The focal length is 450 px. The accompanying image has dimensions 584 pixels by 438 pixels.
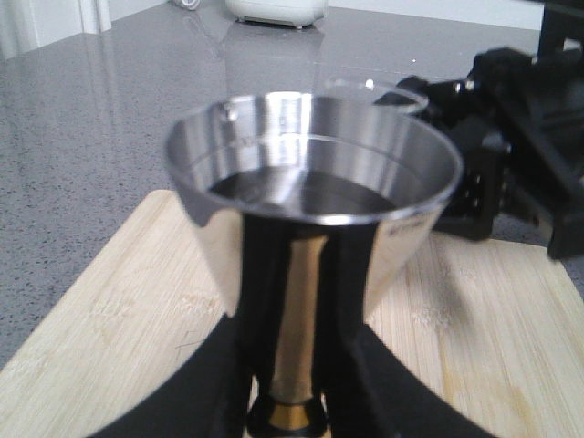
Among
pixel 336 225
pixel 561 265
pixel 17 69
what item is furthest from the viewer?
pixel 17 69

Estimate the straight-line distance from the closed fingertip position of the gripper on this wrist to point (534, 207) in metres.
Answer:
0.117

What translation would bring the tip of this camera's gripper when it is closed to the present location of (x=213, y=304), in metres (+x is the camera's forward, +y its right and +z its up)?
(0.114, -0.040, -0.020)

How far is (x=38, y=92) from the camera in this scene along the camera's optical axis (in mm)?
506

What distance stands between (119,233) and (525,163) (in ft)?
0.724

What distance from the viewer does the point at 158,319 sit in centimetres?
21.9

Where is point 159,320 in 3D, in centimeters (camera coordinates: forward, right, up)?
(21.9, -6.4, -5.8)

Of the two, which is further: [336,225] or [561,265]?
[561,265]

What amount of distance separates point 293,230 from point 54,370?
182 mm

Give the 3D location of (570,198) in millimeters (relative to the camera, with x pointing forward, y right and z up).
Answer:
(168, 103, 1)

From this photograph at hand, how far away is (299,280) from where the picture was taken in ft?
0.204

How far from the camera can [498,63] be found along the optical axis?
213 mm

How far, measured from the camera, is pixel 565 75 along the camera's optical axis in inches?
8.17

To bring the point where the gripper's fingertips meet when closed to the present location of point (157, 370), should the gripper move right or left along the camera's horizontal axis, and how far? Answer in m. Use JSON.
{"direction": "left", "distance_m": 0.058}

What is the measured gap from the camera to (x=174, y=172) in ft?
0.212

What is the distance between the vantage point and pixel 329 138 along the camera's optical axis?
9.3cm

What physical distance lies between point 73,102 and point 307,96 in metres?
0.476

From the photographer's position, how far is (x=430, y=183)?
0.080 metres

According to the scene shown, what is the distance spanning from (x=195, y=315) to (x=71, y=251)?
11.1 cm

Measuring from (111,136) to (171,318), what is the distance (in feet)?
0.869

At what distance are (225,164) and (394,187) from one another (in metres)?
0.034

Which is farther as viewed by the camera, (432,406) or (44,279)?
(44,279)

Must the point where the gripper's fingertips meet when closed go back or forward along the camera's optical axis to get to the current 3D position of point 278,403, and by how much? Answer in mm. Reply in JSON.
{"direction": "back", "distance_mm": 22}

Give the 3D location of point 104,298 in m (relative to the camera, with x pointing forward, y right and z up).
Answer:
(0.227, -0.094, -0.049)

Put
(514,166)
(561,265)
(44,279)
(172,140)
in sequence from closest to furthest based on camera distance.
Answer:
1. (172,140)
2. (514,166)
3. (44,279)
4. (561,265)

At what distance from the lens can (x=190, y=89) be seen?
0.562m

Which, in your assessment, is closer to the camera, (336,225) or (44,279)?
(336,225)
